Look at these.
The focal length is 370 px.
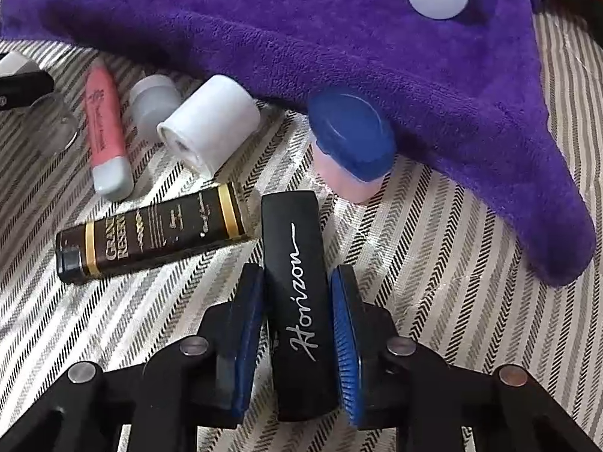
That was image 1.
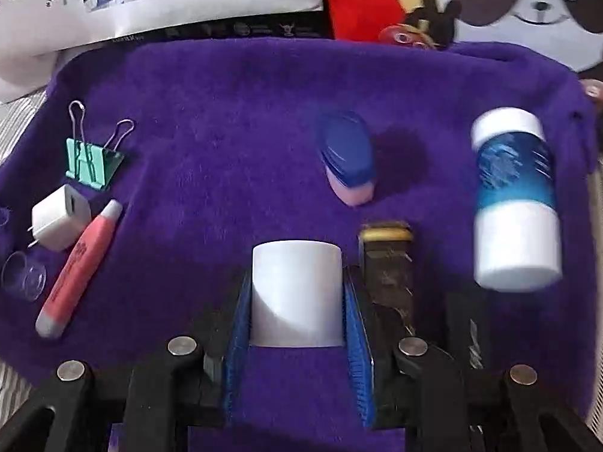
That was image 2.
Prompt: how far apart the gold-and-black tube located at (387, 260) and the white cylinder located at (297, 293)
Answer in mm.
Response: roughly 58 millimetres

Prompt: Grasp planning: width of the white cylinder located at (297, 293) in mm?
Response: roughly 26 millimetres

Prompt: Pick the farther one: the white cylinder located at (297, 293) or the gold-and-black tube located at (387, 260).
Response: the gold-and-black tube

